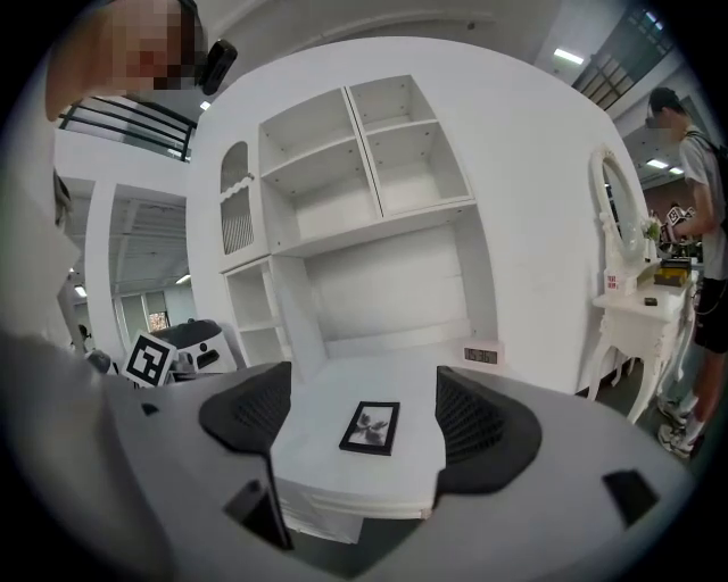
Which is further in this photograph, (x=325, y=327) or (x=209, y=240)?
(x=209, y=240)

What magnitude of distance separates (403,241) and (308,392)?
2.335 ft

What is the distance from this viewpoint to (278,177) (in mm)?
576

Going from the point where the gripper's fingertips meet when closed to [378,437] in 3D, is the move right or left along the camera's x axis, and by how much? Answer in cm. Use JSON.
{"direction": "right", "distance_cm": 3.7}

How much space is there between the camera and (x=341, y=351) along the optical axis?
785 millimetres

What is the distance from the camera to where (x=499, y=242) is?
0.462 meters

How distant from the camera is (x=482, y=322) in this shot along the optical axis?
0.554m

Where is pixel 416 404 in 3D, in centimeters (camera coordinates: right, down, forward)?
(13.7, 30.8, 38.5)

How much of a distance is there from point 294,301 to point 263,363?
36.9 centimetres

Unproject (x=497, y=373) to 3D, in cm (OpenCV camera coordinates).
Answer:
(39.0, 25.6, 39.5)

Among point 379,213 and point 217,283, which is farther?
point 217,283

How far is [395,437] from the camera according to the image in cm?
29.8

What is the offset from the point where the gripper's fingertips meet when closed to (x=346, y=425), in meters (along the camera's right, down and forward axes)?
(-0.037, 0.295, 0.250)

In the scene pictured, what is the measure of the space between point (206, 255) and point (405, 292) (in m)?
1.515

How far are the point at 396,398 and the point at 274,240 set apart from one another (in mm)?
665

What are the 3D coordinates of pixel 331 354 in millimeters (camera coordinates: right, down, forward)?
(-159, 331, 795)

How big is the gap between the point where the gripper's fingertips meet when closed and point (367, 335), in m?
0.739

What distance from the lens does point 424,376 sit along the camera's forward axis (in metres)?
0.495

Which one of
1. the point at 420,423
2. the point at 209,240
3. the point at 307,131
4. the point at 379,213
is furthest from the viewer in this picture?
the point at 209,240

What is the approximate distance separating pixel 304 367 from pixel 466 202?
0.789 metres

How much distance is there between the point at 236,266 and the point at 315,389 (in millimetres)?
555

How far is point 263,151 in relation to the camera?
1.810 feet

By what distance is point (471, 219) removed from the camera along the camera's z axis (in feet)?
1.613

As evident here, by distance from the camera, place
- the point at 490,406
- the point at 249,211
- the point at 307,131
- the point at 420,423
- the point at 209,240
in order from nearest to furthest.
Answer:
the point at 490,406
the point at 420,423
the point at 249,211
the point at 307,131
the point at 209,240

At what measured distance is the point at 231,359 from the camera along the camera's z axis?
3.063 feet

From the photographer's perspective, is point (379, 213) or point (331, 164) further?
point (331, 164)

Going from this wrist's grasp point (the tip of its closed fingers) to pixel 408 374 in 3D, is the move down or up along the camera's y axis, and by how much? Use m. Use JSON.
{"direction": "down", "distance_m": 0.243}
